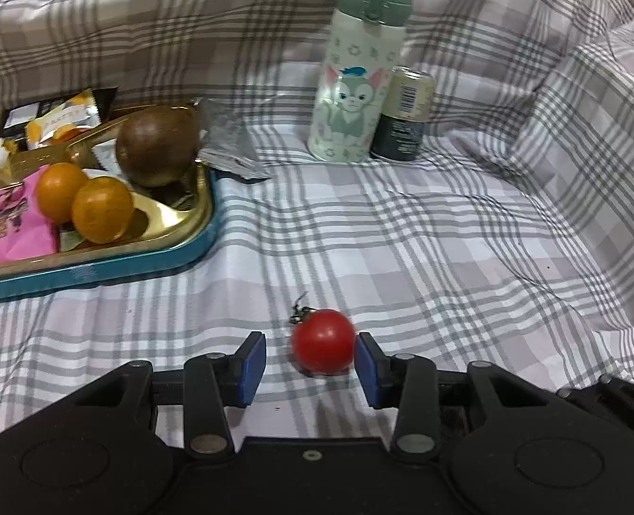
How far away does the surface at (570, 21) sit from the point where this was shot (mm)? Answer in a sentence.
In this image, the depth of the surface at (570, 21) is roughly 275 millimeters.
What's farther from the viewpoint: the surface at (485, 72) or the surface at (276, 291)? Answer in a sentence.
Comparing how far the surface at (485, 72) and the surface at (276, 291) are from the camera, the farther is the surface at (485, 72).
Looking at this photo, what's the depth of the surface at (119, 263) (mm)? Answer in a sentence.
The distance between the lens and the surface at (119, 263) is 188 millimeters.
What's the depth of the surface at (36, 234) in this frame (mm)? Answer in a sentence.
Seen from the camera, the surface at (36, 234) lies at a depth of 174 millimeters.
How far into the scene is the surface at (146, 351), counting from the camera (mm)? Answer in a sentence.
The distance from the camera to the surface at (146, 351) is 175 millimeters.
